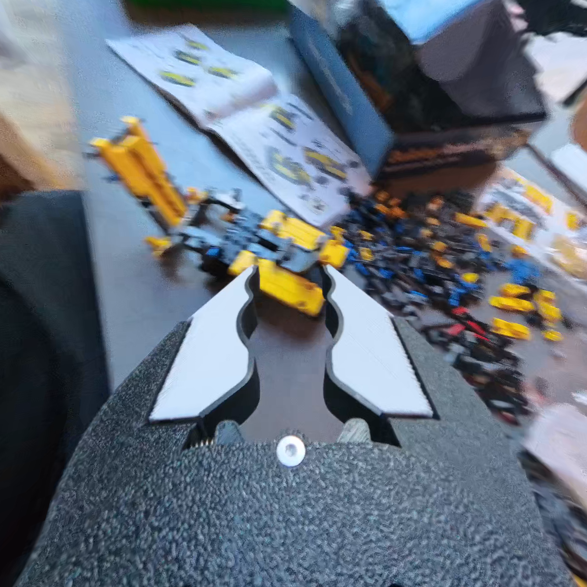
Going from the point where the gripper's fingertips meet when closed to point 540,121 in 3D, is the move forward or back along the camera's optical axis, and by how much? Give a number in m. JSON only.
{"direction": "forward", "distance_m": 0.138}

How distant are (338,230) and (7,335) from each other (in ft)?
0.995

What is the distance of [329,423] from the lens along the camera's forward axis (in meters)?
0.185

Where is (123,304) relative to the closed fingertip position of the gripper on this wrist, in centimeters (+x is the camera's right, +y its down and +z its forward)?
(-13.5, 2.3, 4.4)

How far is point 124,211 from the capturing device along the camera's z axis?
22.9 cm

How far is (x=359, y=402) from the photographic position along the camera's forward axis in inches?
2.59

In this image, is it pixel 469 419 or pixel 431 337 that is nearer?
pixel 469 419

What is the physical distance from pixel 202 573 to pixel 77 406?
0.900 feet

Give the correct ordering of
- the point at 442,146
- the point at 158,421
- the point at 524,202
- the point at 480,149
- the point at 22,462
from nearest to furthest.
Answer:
the point at 158,421 < the point at 22,462 < the point at 442,146 < the point at 480,149 < the point at 524,202

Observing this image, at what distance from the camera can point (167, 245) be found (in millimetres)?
204

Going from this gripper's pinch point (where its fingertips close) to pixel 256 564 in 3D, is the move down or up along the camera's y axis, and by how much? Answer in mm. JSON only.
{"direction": "down", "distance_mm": 56}

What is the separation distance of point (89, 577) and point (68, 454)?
0.255m

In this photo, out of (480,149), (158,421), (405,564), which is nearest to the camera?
(405,564)

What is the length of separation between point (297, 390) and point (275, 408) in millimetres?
21

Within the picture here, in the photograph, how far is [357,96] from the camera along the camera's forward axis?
0.275 m

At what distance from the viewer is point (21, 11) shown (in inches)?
55.90

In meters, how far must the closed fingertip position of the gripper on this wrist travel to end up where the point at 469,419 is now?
0.111

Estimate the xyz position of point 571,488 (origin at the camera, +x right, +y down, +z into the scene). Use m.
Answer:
(0.198, 0.138, 0.175)

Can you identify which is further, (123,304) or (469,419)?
(123,304)

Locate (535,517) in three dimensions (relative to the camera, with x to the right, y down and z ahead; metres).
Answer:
(0.045, 0.042, 0.046)

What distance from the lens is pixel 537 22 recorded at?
1.492 metres

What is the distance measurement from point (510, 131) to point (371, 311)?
0.348 m

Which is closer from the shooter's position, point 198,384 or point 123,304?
point 198,384

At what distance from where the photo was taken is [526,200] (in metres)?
0.324

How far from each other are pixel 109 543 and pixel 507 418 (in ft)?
0.876

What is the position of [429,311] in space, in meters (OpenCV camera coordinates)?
(0.130, 0.017, 0.236)

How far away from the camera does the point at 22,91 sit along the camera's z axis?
1.170 metres
